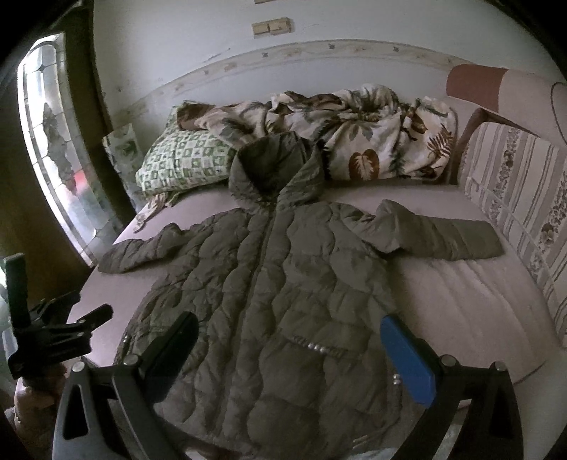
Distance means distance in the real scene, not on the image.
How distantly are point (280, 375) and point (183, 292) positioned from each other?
0.265 metres

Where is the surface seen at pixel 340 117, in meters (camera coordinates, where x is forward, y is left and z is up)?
(0.670, -0.190, 0.470)

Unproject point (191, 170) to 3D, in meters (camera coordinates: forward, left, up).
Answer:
(0.718, 0.355, 0.286)

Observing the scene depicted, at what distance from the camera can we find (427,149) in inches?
23.91

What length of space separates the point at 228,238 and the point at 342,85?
0.809m

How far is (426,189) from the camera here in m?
0.648

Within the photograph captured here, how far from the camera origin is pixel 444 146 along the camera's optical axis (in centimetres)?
57.2

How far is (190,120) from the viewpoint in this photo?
74.5 centimetres

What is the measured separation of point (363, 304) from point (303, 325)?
0.100 m

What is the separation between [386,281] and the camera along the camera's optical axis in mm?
351

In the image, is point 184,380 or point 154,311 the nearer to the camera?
point 184,380

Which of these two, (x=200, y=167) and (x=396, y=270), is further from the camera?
(x=200, y=167)

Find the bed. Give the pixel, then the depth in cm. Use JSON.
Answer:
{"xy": [460, 304], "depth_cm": 31.6}

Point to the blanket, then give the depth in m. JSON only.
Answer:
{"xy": [361, 131], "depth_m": 0.655}

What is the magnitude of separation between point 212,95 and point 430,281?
113.1cm

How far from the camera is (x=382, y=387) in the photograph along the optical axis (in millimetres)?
222

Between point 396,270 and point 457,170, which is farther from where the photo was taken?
point 457,170

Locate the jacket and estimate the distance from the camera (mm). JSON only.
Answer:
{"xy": [269, 300], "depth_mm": 371}

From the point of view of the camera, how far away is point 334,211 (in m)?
0.539

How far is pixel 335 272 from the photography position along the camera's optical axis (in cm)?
40.1
